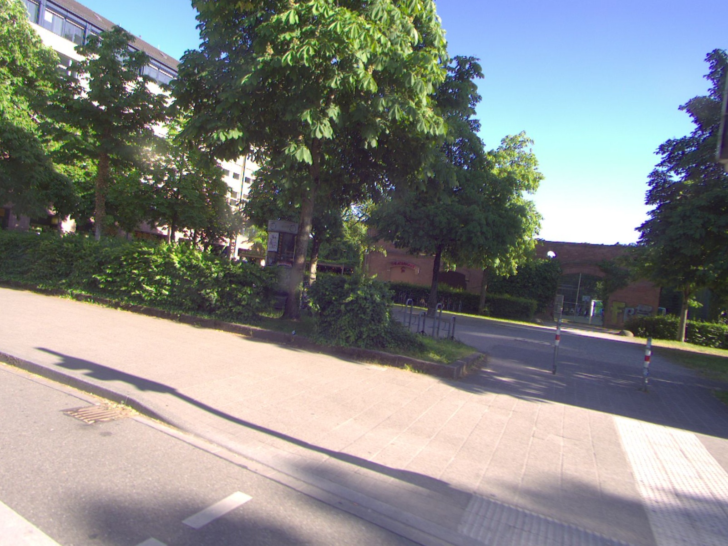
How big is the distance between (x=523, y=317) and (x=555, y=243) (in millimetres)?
9837

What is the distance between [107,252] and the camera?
1144cm

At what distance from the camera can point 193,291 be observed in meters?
10.0

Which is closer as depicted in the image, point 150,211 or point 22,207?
point 22,207

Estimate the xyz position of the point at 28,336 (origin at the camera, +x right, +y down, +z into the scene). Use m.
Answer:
(-5.16, 0.94, 6.66)

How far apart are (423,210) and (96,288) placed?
12.9 meters

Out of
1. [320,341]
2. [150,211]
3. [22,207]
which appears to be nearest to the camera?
[320,341]

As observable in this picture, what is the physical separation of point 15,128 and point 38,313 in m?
11.6

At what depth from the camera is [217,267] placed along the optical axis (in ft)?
32.1

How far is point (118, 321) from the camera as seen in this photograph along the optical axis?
9.05m

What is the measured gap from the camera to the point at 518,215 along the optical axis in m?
18.5

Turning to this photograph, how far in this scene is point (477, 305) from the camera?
31.5 m

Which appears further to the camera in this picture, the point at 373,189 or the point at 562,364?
the point at 373,189

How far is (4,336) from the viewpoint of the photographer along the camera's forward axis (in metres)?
6.54

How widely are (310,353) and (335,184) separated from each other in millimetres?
7029

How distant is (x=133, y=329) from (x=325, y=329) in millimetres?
3658

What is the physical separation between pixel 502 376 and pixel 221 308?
598 centimetres

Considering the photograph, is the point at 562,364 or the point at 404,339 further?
the point at 562,364

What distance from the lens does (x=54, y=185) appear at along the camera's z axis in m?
17.1

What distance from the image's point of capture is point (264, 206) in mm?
22241

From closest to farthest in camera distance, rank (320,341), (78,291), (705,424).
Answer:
1. (705,424)
2. (320,341)
3. (78,291)

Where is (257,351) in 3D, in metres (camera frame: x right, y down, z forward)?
(-1.86, 1.31, 7.69)

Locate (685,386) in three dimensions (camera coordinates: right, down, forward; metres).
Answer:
(6.22, 2.12, 8.94)
